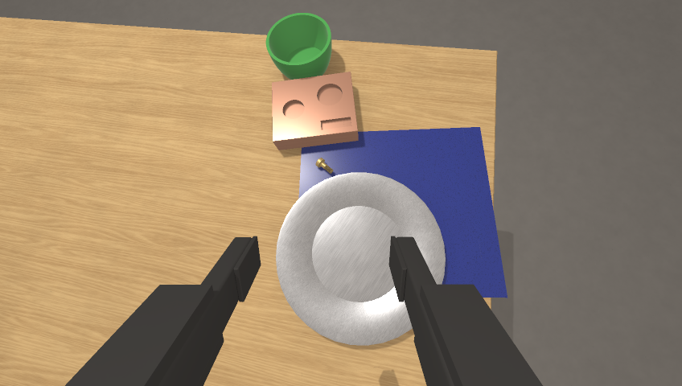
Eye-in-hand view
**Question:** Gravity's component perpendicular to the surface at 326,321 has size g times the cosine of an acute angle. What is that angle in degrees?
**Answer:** 9°

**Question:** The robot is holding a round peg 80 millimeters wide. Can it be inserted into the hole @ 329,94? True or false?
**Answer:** false

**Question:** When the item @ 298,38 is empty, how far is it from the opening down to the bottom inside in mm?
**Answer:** 55 millimeters

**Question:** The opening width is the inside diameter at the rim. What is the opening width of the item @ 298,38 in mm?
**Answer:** 98 millimeters

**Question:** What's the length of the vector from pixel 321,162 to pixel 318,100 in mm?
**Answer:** 104 millimeters

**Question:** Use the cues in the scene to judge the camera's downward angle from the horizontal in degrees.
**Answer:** 72°

